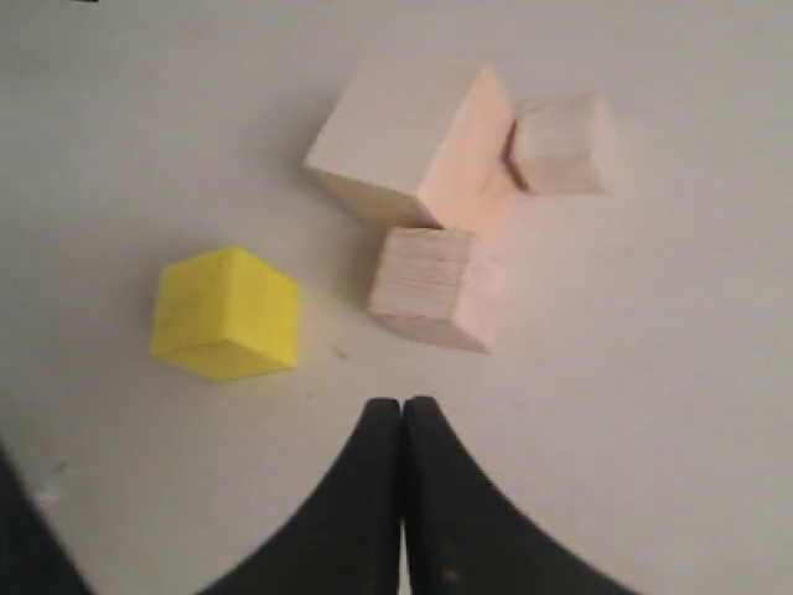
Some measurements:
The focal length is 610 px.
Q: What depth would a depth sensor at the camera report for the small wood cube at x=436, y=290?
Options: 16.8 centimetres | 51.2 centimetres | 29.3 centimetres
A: 29.3 centimetres
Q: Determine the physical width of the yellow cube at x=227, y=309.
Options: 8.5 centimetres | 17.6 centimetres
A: 8.5 centimetres
